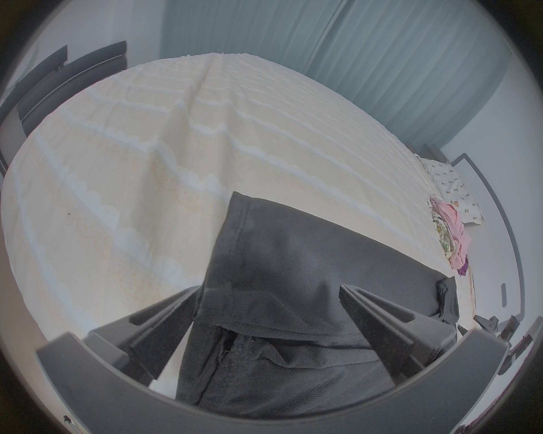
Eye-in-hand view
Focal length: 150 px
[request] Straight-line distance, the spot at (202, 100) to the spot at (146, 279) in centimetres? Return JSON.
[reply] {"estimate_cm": 25.4}
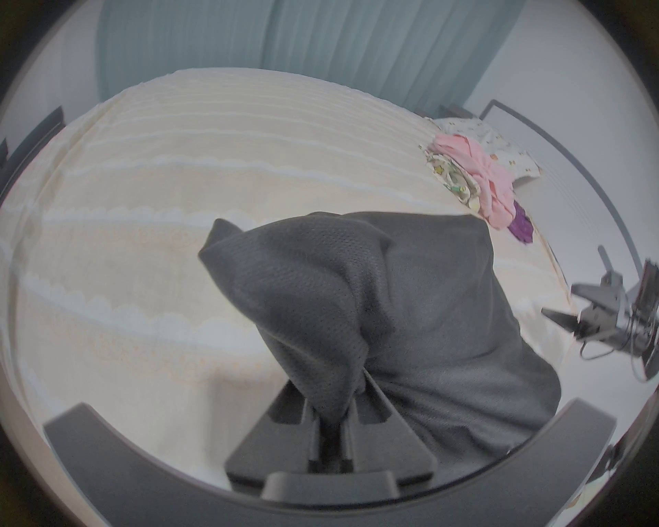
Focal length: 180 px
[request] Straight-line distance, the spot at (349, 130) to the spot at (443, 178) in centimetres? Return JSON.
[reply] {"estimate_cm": 19.9}
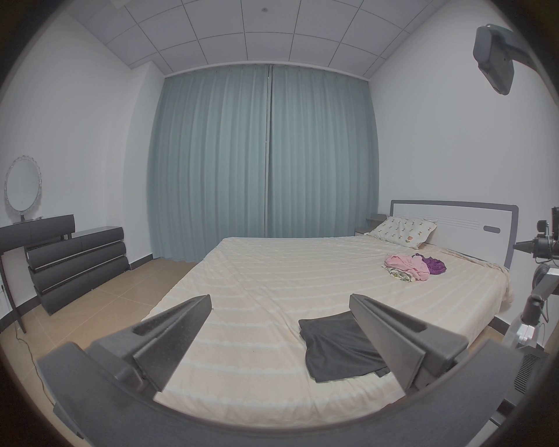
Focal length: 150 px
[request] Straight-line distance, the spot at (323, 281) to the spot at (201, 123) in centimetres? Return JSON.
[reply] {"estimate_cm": 226.2}
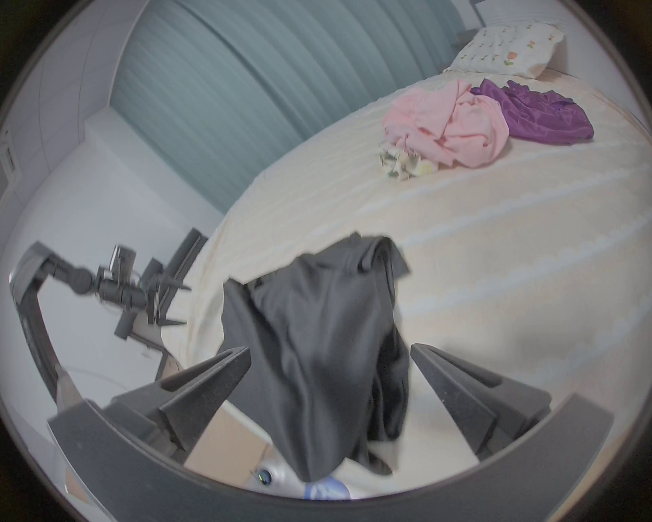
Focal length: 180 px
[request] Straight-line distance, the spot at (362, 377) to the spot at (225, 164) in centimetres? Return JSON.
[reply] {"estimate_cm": 234.2}
